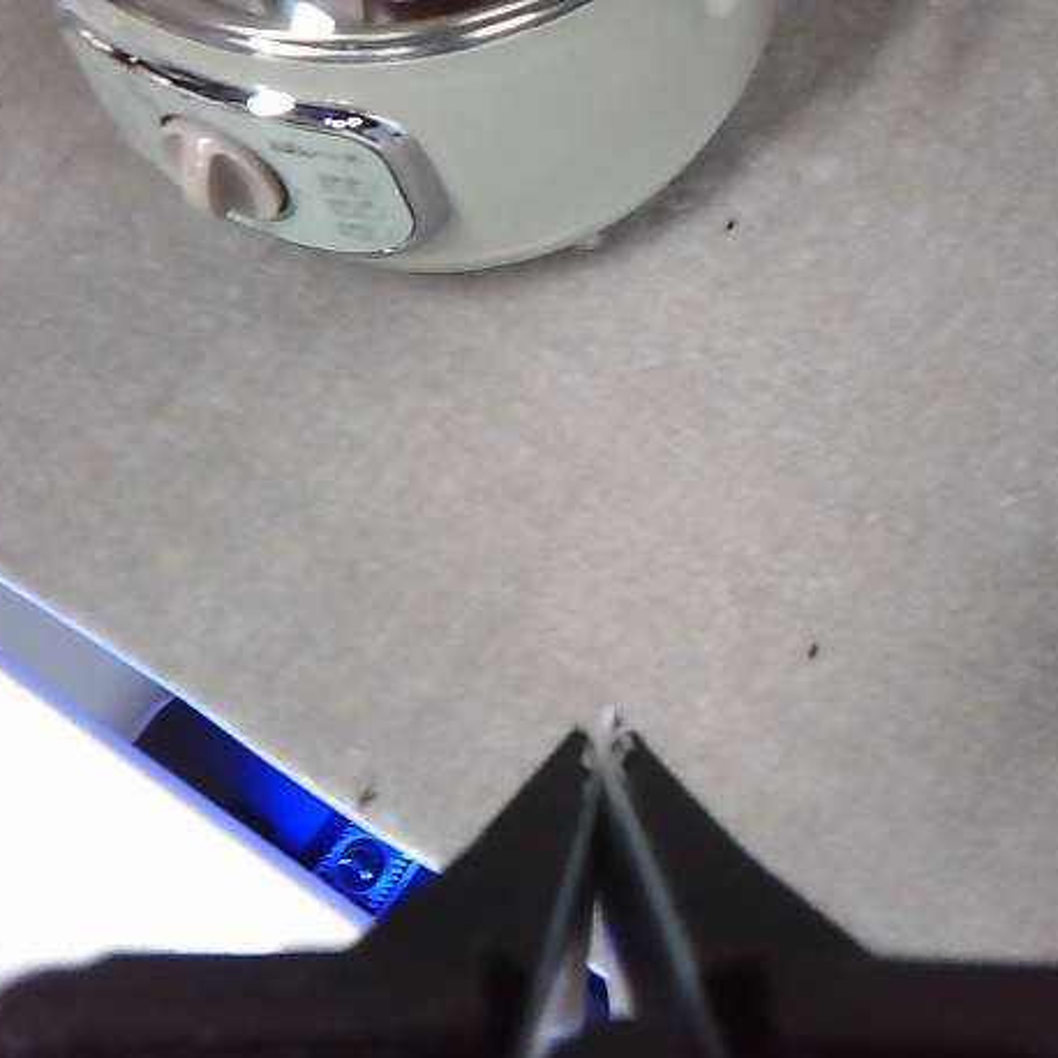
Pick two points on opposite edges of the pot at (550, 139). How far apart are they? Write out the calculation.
Real size ≈ 19.6 cm
Edge pixels: (123, 136), (712, 136)
Size in pixels = 712 − 123 = 589 px
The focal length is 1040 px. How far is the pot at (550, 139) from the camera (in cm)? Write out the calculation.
Depth = focal length × real size ÷ size in pixels = 1040 × 19.6 ÷ 589 = 34.6 cm
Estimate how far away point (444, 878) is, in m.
0.090
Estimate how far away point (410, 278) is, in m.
0.402
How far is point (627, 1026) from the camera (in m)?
0.073
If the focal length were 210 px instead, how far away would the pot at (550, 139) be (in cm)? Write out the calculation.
Depth = focal length × real size ÷ size in pixels = 210 × 19.6 ÷ 589 = 7.0 cm
